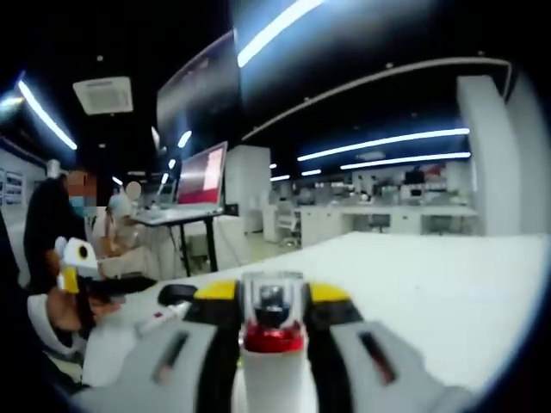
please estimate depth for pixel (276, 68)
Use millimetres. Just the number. 2093
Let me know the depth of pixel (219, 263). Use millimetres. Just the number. 1966
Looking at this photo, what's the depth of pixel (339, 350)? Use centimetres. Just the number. 4.3
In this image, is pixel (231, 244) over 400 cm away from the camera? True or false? false
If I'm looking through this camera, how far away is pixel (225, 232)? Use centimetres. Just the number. 203.4
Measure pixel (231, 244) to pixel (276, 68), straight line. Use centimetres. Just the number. 253.2
